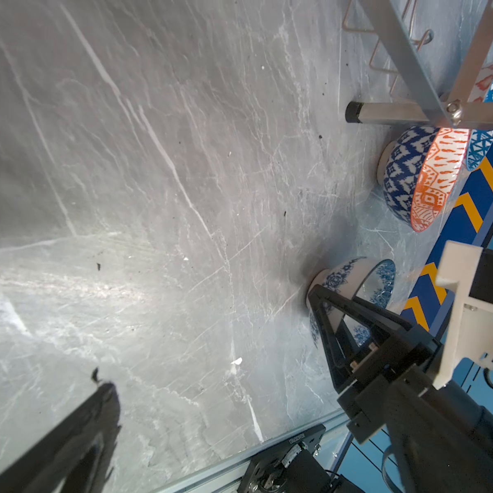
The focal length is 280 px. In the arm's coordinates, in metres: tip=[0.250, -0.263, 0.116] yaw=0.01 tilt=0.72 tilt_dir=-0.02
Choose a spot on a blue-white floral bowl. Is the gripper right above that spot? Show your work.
Blue-white floral bowl: at (364, 278)
Going straight down, the gripper lands at: (135, 268)
Error right in the image ~ 0.173 m
Error up in the image ~ -0.056 m
Image right, in the arm's axes = (cos(yaw), sin(yaw)) = (cos(0.01), sin(0.01)) = (1.000, 0.010)
Image up, in the arm's axes = (-sin(yaw), cos(yaw)) = (-0.010, 1.000)
Move = error right * image right + error up * image up = 0.173 * (1.000, 0.010) + (-0.056) * (-0.010, 1.000) = (0.174, -0.054) m
Goal = tip + move = (0.250, -0.263) + (0.174, -0.054) = (0.424, -0.317) m
Distance to move = sqrt(0.174**2 + (-0.054)**2) = 0.182 m
Lined up (within 0.02 m)? 0.182 >= 0.02, so no
